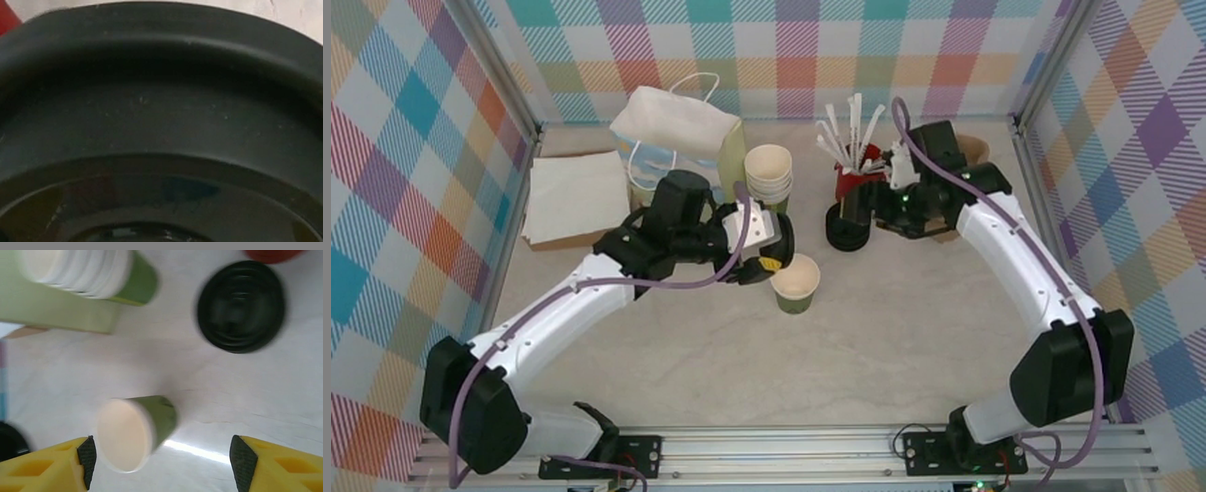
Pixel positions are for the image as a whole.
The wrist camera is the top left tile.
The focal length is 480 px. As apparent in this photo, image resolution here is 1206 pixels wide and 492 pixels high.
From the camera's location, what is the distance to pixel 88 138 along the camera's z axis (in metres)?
0.067

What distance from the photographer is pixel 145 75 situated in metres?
0.072

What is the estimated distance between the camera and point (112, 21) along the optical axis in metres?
0.070

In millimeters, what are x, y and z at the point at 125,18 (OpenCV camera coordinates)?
(-5, -15, 70)

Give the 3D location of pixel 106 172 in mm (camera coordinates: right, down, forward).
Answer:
(-8, 7, 67)

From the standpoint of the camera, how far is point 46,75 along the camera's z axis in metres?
0.076

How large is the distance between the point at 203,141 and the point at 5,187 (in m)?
0.029

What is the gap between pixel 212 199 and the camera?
0.075 metres

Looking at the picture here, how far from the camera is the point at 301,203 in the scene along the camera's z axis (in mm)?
70

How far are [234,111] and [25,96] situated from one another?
0.110 ft

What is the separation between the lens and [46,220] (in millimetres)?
80

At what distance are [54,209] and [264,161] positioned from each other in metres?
0.034

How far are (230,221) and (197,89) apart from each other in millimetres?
23

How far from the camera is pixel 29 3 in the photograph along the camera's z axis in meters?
0.457

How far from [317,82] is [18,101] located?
0.047m

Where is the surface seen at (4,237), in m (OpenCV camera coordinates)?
(-0.027, 0.020, 0.082)

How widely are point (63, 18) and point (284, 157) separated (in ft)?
0.128

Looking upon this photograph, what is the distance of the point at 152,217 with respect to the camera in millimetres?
78
